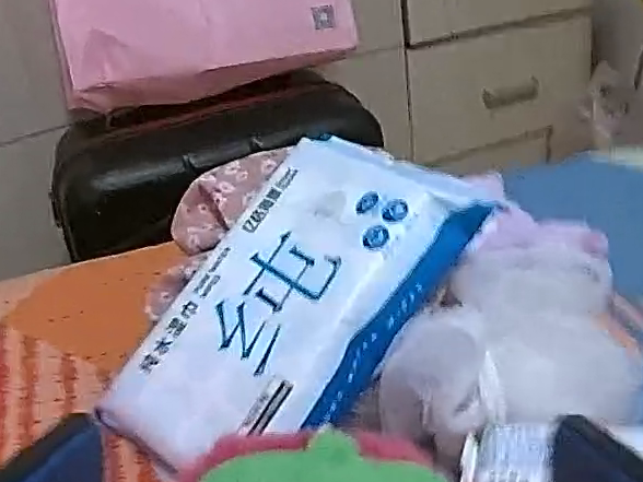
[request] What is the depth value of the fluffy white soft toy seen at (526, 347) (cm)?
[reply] It's 22.1 cm away.
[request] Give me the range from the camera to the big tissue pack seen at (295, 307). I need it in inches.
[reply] Roughly 9.1 in.
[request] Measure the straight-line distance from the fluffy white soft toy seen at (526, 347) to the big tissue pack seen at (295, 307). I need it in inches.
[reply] I'd say 2.6 in.
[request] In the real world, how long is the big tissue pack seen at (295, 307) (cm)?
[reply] around 11.3 cm
